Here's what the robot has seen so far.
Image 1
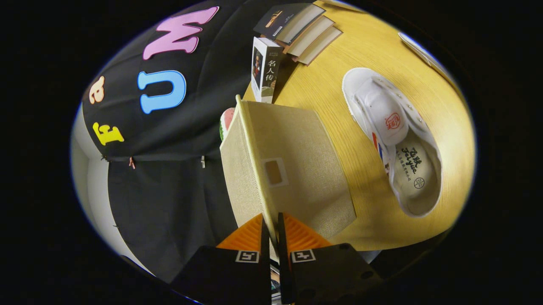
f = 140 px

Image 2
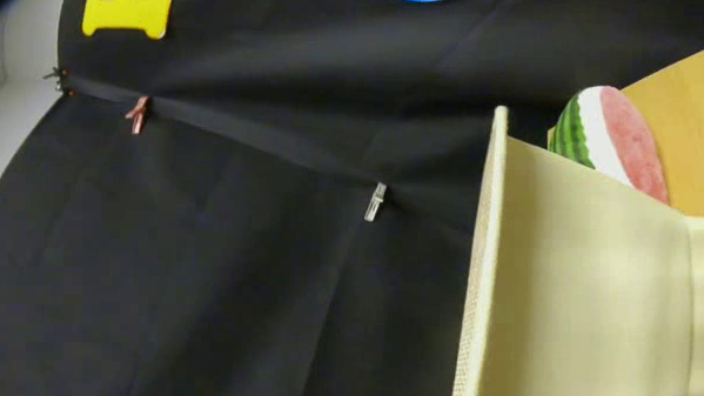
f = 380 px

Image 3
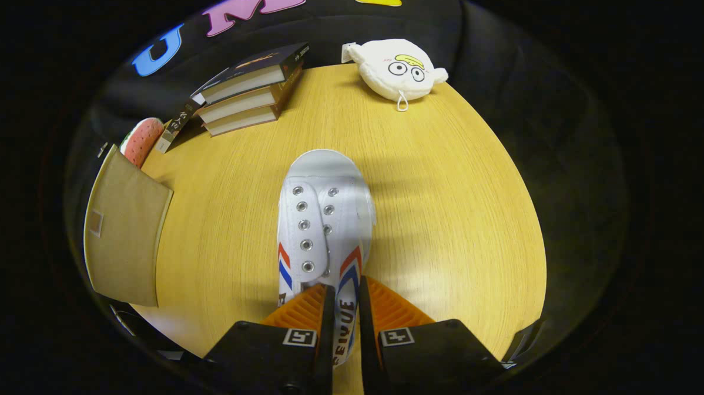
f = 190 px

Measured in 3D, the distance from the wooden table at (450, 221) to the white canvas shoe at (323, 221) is 14 centimetres.
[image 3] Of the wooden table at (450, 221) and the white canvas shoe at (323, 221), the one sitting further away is the wooden table.
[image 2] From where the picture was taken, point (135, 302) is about 74 centimetres away.
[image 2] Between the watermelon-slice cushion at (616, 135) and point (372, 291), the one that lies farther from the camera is point (372, 291).
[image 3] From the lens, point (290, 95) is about 36 centimetres away.
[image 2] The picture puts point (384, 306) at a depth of 85 centimetres.
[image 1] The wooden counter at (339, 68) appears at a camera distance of 21 centimetres.
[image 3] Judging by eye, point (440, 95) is 31 centimetres from the camera.
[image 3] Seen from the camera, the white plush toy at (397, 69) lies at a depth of 24 centimetres.
